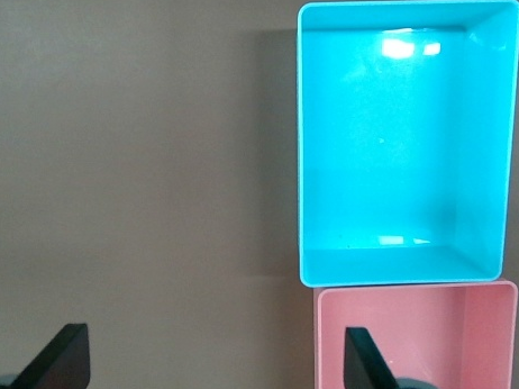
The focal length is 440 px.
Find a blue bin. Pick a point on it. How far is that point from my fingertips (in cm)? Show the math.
Where the fingertips would meet: pixel (221, 336), depth ≈ 16.4 cm
Blue bin: pixel (408, 83), depth ≈ 56.9 cm
Ahead = object depth - fingertip depth = 56.9 - 16.4 = 40.5 cm
Right of the fingertips ≈ 21.9 cm
Down from the fingertips ≈ -18.4 cm
Distance = √(ahead² + right² + down²) = √(40.5² + 21.9² + (-18.4)²) = 49.6 cm
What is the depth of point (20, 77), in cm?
56.2
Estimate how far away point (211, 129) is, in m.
0.576
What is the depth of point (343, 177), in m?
0.590
